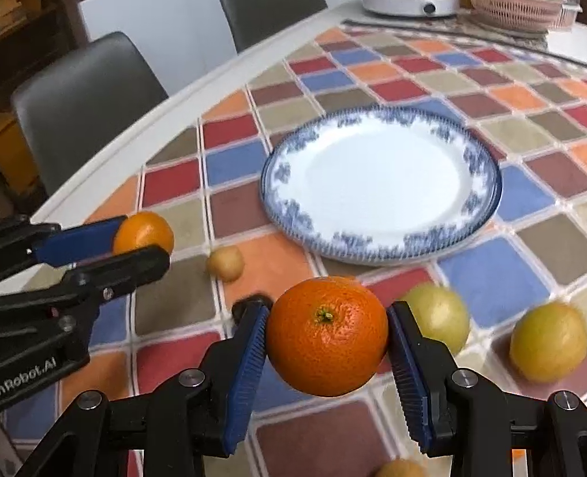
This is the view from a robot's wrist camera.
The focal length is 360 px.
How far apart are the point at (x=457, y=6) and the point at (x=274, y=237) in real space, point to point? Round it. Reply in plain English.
Measured point to point, the point at (x=457, y=6) and the point at (x=274, y=237) are 75 cm apart.
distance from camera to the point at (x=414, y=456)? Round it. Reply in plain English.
Measured from the camera, the point at (x=414, y=456) is 16 cm away.
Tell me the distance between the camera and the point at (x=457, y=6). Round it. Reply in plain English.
In this image, the depth of the point at (x=457, y=6) is roughly 64 cm.
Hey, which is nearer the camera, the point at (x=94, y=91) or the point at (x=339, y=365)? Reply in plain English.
Measured from the camera, the closer of the point at (x=94, y=91) and the point at (x=339, y=365) is the point at (x=339, y=365).
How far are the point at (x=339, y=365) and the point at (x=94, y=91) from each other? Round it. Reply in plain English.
The point at (x=339, y=365) and the point at (x=94, y=91) sit about 89 cm from each other.
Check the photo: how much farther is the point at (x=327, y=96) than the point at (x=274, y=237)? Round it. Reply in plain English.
Along the optical axis, the point at (x=327, y=96) is offset behind the point at (x=274, y=237) by 15 cm.
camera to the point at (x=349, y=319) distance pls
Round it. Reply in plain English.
The z-distance from the camera to the point at (x=349, y=319) is 10 cm.
